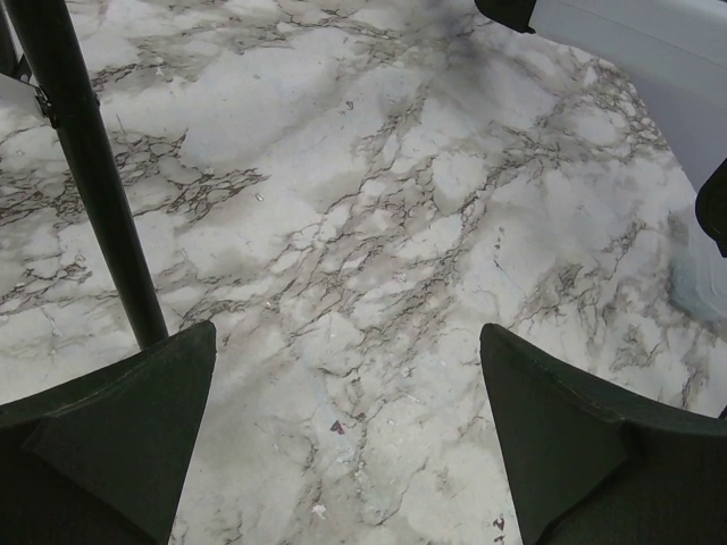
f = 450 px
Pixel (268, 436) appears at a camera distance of 253 mm.
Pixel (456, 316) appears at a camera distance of 340 mm.
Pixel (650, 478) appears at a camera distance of 61 mm.
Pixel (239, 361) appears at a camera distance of 258 mm.
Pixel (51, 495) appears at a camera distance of 72 mm.
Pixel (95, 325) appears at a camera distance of 230 mm.
